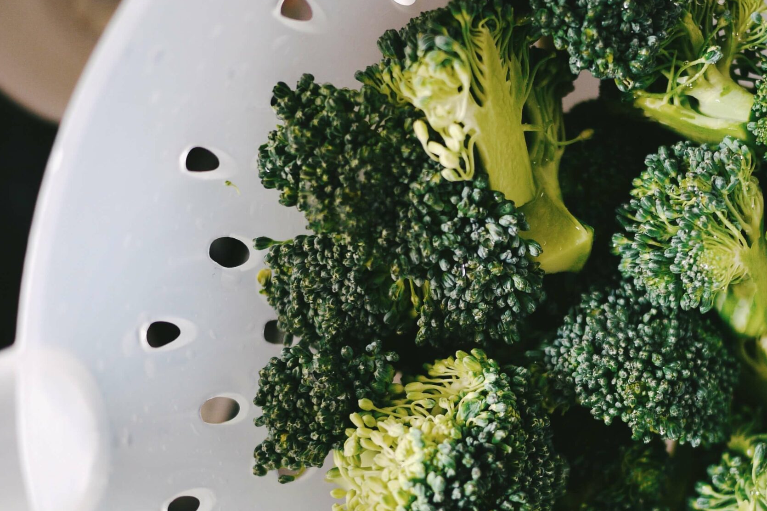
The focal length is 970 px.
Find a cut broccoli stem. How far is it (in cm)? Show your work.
Location: (544, 172)
Endpoints: (540, 64), (558, 271)
Span in the image = sqrt((558 - 540)**2 + (271 - 64)**2) = 208 px
Physical span ~ 4.1 cm
Depth = focal length * physical span / span in the image = 970 * 4.1 / 208 = 19.1 cm
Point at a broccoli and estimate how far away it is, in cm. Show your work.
Location: (411, 273)
Endpoints: (263, 292), (529, 257)
Span in the image = sqrt((529 - 263)**2 + (292 - 257)**2) = 268 px
Physical span ~ 5.0 cm
Depth = focal length * physical span / span in the image = 970 * 5.0 / 268 = 18.1 cm
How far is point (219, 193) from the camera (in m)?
0.195
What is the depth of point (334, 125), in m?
0.170
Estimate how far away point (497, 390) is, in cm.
18.0
